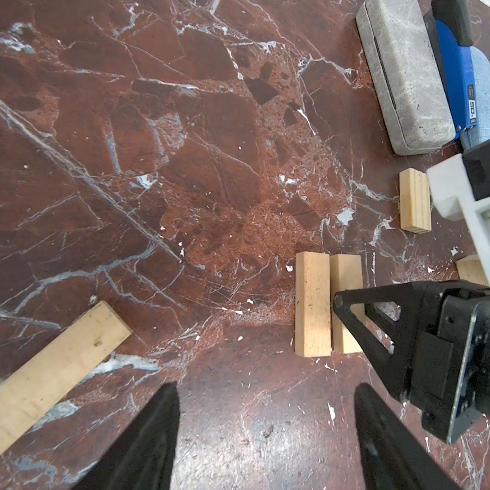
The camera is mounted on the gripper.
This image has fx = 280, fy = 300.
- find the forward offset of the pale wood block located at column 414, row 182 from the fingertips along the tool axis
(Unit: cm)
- 22.2 centimeters
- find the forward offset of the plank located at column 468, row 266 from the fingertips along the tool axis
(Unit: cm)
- 20.0 centimeters
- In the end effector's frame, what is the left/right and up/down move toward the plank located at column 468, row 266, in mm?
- 225 millimeters to the right / 71 millimeters down
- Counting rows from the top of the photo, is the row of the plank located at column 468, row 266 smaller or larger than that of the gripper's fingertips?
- smaller
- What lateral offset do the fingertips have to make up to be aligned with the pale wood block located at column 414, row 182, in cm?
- 15.5 centimeters to the right
